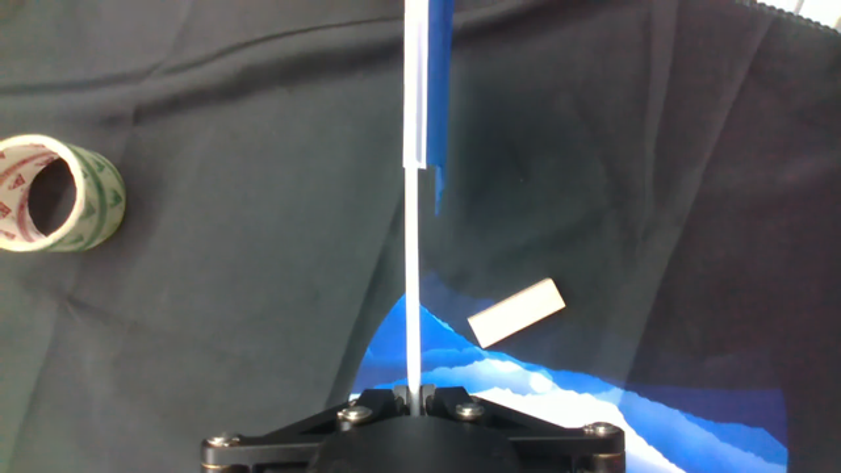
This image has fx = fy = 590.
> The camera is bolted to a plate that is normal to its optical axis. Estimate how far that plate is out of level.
2 deg
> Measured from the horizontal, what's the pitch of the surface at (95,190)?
87 deg
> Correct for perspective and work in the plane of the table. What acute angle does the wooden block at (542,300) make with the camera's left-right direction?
26 deg
